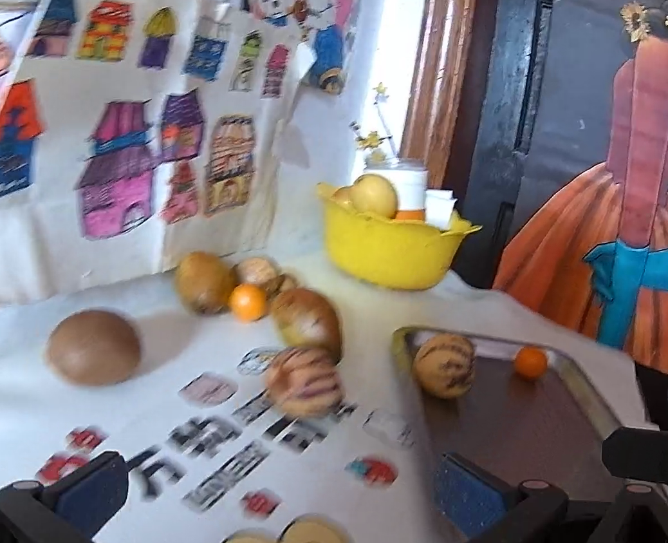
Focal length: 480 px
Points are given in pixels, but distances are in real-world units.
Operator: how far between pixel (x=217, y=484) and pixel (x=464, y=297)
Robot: 19.0 inches
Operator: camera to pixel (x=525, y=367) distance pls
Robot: 16.8 inches
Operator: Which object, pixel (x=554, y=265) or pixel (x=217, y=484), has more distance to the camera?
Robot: Pixel (x=554, y=265)
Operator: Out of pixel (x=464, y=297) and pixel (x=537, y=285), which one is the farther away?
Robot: Pixel (x=537, y=285)
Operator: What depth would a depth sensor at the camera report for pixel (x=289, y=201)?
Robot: 23.8 inches
